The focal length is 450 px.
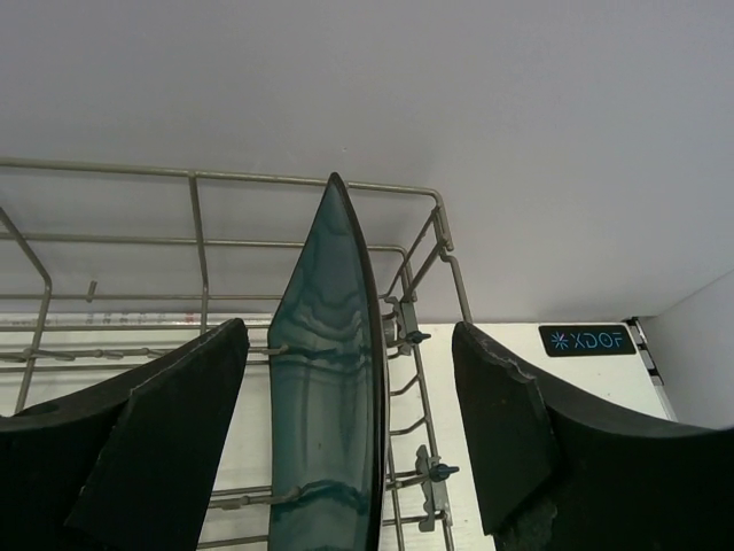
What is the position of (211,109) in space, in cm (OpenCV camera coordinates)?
(-7.6, -8.4, 21.7)

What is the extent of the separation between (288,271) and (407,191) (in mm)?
120

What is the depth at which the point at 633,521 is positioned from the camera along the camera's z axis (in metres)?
0.055

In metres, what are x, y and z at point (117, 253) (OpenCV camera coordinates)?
(-0.170, -0.020, 0.303)

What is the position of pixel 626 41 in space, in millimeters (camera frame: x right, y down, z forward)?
(121, -112, 208)

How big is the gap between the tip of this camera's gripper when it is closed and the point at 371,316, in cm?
1.1

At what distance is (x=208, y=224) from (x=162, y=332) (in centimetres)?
11.6

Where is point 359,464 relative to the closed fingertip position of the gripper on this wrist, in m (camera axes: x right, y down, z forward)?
(0.004, 0.042, -0.005)

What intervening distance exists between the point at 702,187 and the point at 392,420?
286mm

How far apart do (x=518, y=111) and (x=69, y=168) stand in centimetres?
24.0

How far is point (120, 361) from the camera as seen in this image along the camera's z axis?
1.107ft

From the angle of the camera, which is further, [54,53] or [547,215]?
[547,215]

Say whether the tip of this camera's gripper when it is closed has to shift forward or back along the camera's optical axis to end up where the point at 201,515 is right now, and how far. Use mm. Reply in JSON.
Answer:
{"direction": "back", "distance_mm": 39}

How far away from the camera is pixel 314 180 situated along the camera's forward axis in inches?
10.36

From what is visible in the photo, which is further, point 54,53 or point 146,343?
point 146,343

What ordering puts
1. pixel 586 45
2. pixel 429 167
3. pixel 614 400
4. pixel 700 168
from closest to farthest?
pixel 586 45 < pixel 429 167 < pixel 700 168 < pixel 614 400

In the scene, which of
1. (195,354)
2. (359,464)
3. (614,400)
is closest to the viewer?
(195,354)

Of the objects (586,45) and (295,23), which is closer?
(295,23)

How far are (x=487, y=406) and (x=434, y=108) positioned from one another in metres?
0.172

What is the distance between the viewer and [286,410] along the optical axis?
260mm

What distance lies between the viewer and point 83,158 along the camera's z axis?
0.233 m

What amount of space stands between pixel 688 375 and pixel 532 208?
30.8cm

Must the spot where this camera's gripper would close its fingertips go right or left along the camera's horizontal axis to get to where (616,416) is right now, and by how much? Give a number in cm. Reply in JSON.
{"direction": "right", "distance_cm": 4.7}

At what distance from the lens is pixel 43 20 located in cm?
17.1

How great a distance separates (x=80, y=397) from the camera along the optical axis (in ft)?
0.273

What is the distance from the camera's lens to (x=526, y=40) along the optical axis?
0.665 ft

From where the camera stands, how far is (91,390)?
0.287 ft
